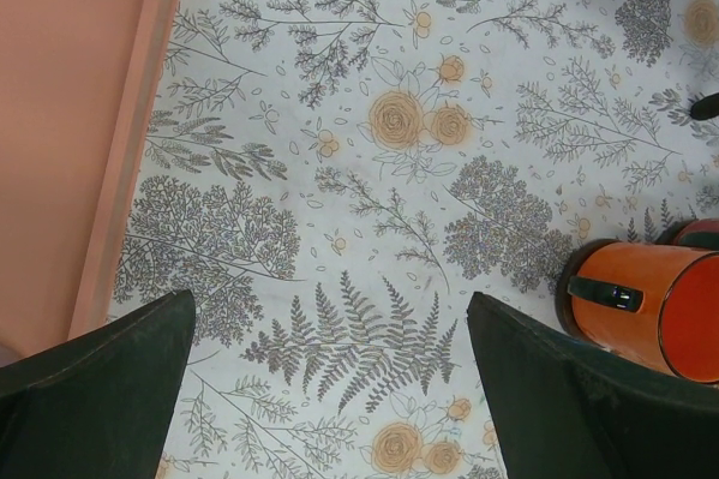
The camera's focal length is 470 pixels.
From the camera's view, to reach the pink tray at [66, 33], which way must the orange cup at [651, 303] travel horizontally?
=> Left
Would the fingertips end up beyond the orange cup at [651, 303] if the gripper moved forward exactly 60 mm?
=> No
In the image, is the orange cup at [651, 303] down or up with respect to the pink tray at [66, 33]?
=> Down
